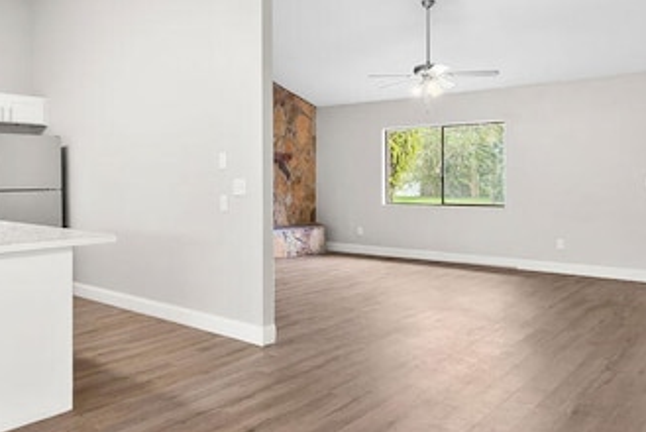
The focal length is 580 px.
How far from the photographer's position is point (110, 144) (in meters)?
5.23

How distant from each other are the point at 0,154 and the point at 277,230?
488 cm

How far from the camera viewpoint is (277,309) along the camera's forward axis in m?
5.49

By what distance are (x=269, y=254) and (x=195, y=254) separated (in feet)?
2.43

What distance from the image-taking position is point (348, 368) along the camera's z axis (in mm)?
3831

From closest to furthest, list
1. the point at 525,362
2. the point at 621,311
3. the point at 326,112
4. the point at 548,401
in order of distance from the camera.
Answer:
the point at 548,401, the point at 525,362, the point at 621,311, the point at 326,112

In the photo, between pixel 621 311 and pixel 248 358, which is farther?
pixel 621 311

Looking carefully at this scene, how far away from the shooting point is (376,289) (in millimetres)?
6723

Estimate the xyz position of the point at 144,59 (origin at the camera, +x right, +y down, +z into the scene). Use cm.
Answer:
(-159, -138, 486)

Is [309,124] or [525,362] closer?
[525,362]

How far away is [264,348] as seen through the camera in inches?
163

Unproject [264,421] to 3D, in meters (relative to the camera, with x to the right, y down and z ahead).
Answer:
(-0.31, 1.01, 2.90)

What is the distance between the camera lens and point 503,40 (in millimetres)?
7249

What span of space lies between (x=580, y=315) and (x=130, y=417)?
4342 millimetres

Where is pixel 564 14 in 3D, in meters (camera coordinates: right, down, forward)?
(2.41, -2.10, 6.55)

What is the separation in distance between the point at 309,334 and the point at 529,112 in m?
5.41

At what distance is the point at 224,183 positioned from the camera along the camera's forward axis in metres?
4.39

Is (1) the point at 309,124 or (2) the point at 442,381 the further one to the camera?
(1) the point at 309,124

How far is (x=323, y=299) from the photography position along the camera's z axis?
19.8 feet

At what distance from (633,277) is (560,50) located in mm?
2923

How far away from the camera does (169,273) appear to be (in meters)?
4.76

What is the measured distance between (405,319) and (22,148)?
3965 millimetres

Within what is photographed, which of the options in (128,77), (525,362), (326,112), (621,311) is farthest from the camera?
(326,112)
